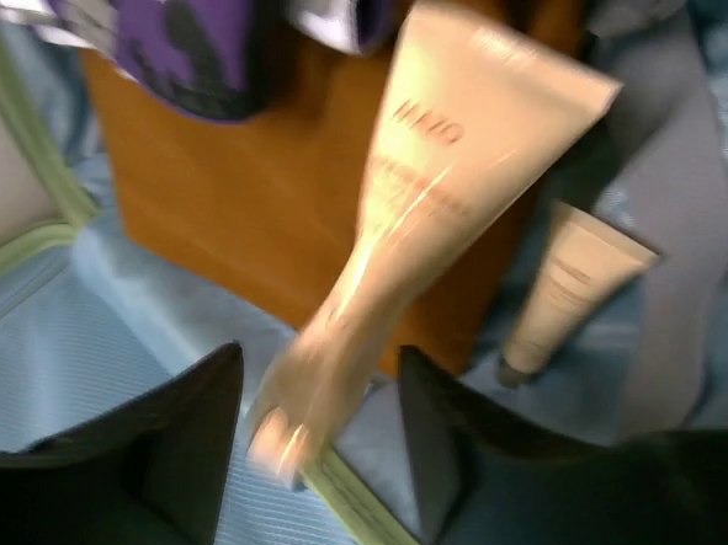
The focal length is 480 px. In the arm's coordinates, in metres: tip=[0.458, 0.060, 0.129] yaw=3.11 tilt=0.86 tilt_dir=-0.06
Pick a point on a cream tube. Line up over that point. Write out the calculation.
Cream tube: at (589, 261)
Spot straight below the gripper: (448, 262)
Gap right in the picture: about 0.039 m
Gap up in the picture: about 0.021 m
Picture right, in the arm's axes = (cos(yaw), sin(yaw)) = (cos(3.11), sin(3.11)) = (-1.000, 0.032)
Picture up, in the arm's axes = (-sin(yaw), cos(yaw)) = (-0.032, -1.000)
Move = gap right * picture right + gap up * picture up = 0.039 * (-1.000, 0.032) + 0.021 * (-0.032, -1.000) = (-0.040, -0.020) m
Goal = tip + move = (0.458, 0.060) + (-0.040, -0.020) = (0.418, 0.040) m
Distance to move = sqrt((-0.040)^2 + (-0.020)^2) = 0.045 m
Lined up already (within 0.02 m)? 0.045 >= 0.02, so no
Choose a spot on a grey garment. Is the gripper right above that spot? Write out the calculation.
Grey garment: at (663, 128)
Spot straight below the gripper: (448, 262)
Gap right in the picture: about 0.037 m
Gap up in the picture: about 0.059 m
Picture right, in the arm's axes = (cos(yaw), sin(yaw)) = (cos(3.11), sin(3.11)) = (-1.000, 0.032)
Picture up, in the arm's axes = (-sin(yaw), cos(yaw)) = (-0.032, -1.000)
Move = gap right * picture right + gap up * picture up = 0.037 * (-1.000, 0.032) + 0.059 * (-0.032, -1.000) = (-0.039, -0.058) m
Goal = tip + move = (0.458, 0.060) + (-0.039, -0.058) = (0.419, 0.002) m
Distance to move = sqrt((-0.039)^2 + (-0.058)^2) = 0.070 m
Lined up (within 0.02 m)? 0.070 >= 0.02, so no
